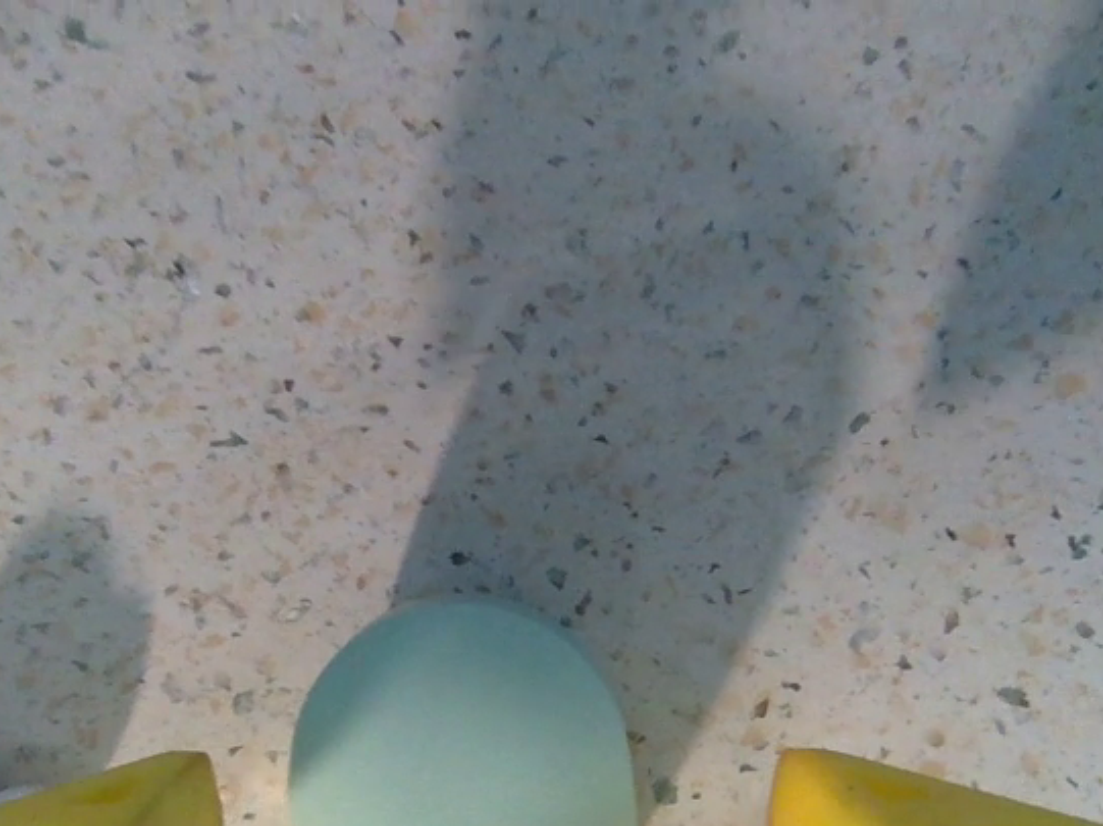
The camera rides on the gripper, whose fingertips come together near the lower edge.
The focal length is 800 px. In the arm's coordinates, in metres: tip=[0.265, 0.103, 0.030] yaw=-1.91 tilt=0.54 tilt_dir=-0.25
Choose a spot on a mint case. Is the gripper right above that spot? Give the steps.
Mint case: at (461, 796)
Spot straight below the gripper: (495, 788)
Gap right in the picture ≈ -0.004 m
Gap up in the picture ≈ -0.001 m
Picture right, in the arm's axes = (cos(yaw), sin(yaw)) = (cos(-1.91), sin(-1.91)) = (-0.333, -0.943)
Picture up, in the arm's axes = (-sin(yaw), cos(yaw)) = (0.943, -0.333)
Move = gap right * picture right + gap up * picture up = -0.004 * (-0.333, -0.943) + (-0.001) * (0.943, -0.333) = (0.000, 0.004) m
New position = tip + move = (0.265, 0.103) + (0.000, 0.004) = (0.265, 0.107) m
Length of the move = sqrt(0.000^2 + 0.004^2) = 0.004 m
Lined up (within 0.02 m)? 0.004 < 0.02, so yes
